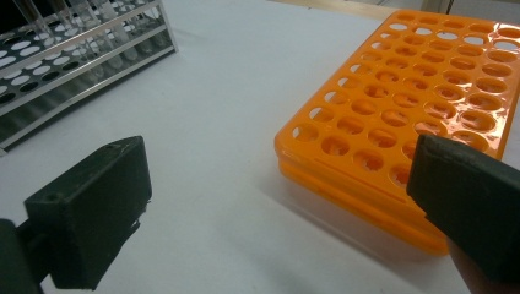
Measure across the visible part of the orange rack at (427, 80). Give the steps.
Actual size ≈ 12.8 cm
Edge pixels: (341, 66), (501, 156)
Size in the image = sqrt((501 - 341)^2 + (156 - 66)^2) = 184 px
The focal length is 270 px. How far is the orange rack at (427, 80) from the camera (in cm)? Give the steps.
Distance from the camera = focal length * actual size / size in the image = 270 * 12.8 / 184 = 18.8 cm
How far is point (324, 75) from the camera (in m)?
0.31
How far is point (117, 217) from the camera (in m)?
0.07
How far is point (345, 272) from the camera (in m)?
0.17
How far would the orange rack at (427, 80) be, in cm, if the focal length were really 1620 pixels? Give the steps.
Distance from the camera = focal length * actual size / size in the image = 1620 * 12.8 / 184 = 112.7 cm
